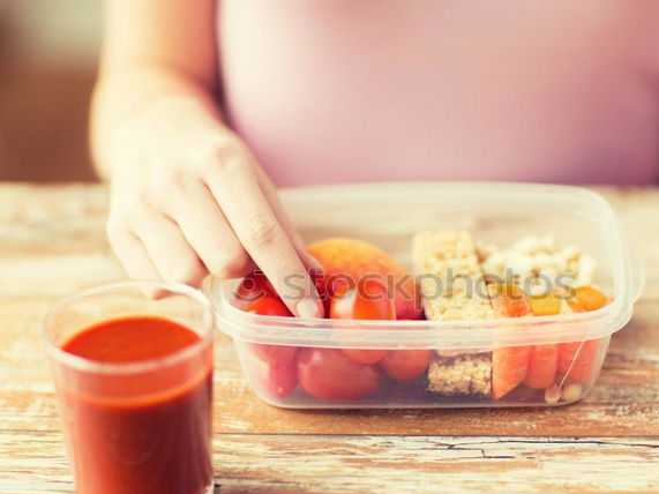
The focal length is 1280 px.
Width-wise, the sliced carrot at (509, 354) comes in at 17 mm.
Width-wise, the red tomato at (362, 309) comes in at 36 mm.
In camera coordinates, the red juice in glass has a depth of 486 mm.
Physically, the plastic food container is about 192 mm in length.
